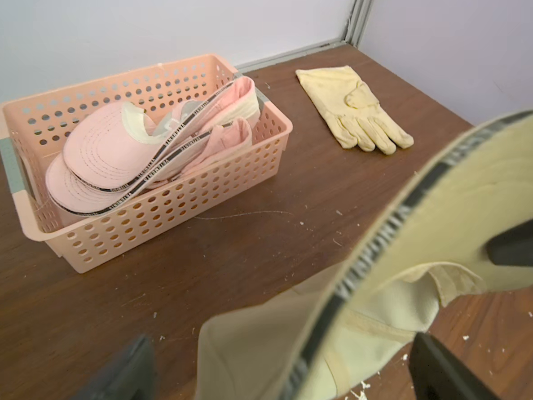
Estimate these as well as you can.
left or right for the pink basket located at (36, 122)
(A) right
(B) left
(B) left
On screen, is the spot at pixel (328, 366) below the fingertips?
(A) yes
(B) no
(A) yes
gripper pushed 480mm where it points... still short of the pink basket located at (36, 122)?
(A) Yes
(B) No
(B) No
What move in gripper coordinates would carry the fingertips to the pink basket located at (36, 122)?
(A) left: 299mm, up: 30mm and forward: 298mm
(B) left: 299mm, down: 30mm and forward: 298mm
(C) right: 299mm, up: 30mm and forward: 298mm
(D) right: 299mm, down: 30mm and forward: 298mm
(B) left: 299mm, down: 30mm and forward: 298mm
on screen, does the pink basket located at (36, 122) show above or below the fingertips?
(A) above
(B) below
(A) above
